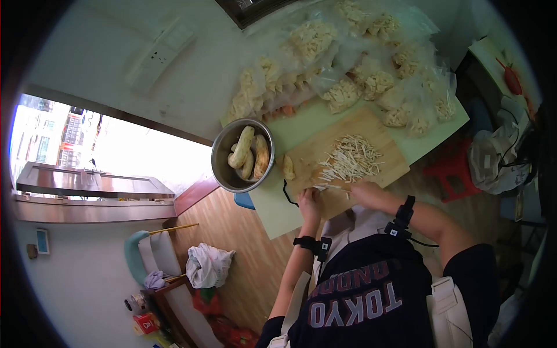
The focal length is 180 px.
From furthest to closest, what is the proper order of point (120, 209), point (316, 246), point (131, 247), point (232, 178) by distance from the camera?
point (120, 209)
point (131, 247)
point (232, 178)
point (316, 246)

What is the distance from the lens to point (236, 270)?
1456 mm

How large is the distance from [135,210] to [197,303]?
1.285m

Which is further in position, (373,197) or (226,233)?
(226,233)

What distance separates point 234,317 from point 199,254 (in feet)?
2.878

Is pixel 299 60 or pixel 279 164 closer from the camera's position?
pixel 299 60

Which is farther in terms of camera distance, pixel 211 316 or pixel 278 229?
pixel 211 316

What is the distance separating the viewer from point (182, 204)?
5.758ft

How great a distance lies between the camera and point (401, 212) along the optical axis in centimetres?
32.5

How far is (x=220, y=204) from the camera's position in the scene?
1559 millimetres

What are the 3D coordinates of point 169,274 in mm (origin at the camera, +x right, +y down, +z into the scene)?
(-1104, 950, 1288)

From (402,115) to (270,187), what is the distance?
20.41 inches

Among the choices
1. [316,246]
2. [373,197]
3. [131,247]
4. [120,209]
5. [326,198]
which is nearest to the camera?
[373,197]

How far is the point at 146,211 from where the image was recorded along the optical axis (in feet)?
5.249

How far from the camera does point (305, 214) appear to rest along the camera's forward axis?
1.653 ft

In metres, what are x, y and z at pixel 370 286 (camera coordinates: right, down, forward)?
(0.133, 0.166, 0.210)

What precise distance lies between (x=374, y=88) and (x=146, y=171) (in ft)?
9.013

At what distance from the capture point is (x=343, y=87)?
0.531 m

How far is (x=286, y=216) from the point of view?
0.621 metres

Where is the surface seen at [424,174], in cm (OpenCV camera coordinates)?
(96.8, -1.8, 93.6)

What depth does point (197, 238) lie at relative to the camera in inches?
64.22

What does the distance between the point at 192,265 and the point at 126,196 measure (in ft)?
4.336

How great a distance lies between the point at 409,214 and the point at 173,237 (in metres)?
2.286
